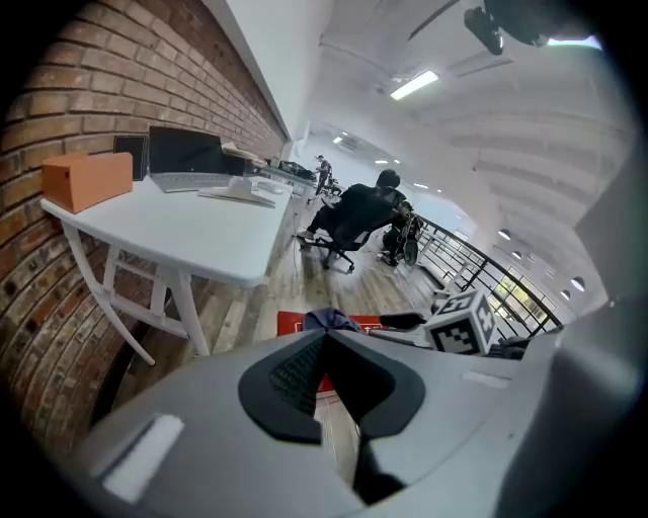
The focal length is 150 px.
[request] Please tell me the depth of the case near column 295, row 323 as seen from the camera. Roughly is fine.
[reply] 36 centimetres
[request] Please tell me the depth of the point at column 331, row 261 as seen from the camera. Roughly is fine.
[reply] 186 centimetres
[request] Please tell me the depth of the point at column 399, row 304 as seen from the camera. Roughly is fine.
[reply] 163 centimetres
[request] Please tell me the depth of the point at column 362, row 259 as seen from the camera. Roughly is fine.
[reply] 228 centimetres
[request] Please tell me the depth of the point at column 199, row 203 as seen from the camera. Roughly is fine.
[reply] 24 centimetres
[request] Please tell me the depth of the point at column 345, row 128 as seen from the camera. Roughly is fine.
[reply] 299 centimetres
